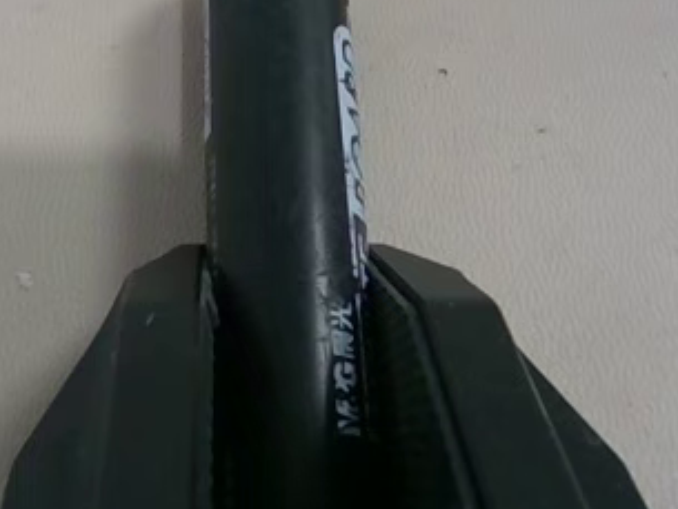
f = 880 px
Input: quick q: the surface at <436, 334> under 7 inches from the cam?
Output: Yes.
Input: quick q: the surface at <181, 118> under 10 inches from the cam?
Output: Yes.
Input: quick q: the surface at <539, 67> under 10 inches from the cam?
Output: Yes.
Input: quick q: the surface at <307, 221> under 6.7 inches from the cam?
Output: Yes.
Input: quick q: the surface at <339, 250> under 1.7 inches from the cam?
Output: No.
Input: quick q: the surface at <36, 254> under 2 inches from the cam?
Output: No.
